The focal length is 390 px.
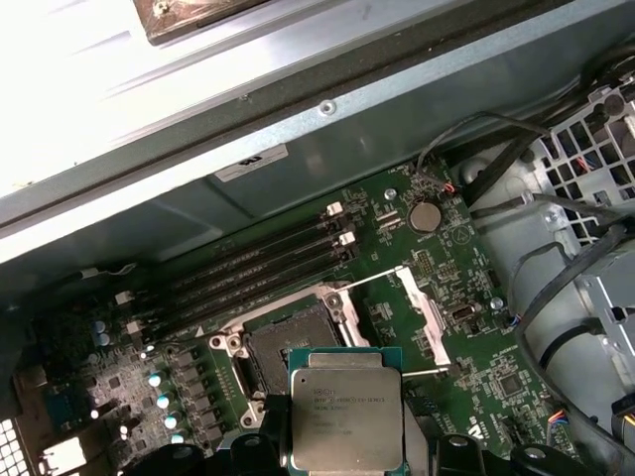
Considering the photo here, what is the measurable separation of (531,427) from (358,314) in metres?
0.133

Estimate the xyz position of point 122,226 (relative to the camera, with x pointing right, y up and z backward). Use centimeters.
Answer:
(-8.7, 0.7, -17.4)

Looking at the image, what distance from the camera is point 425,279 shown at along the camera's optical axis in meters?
0.262

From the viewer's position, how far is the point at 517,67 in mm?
172

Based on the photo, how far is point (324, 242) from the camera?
26.2 cm

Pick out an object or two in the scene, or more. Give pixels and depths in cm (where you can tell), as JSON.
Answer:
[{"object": "thin locking lever", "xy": [368, 279]}, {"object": "cpu cover", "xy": [428, 314], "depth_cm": 25.0}]

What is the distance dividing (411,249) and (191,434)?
191 millimetres

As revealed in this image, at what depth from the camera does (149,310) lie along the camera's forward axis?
0.262 meters

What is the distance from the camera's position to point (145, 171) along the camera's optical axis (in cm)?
12.0

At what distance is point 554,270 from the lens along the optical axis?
26.9cm

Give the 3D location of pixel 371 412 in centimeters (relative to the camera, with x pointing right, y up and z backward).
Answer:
(2.0, -6.1, -14.2)

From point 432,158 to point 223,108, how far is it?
0.178 metres

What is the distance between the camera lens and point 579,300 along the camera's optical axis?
0.266 m

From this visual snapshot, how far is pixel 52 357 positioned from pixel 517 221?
330 millimetres

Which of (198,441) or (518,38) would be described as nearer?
(518,38)

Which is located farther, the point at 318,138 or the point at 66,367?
the point at 66,367

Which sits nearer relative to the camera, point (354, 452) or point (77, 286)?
point (354, 452)

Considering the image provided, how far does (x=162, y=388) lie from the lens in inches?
10.26
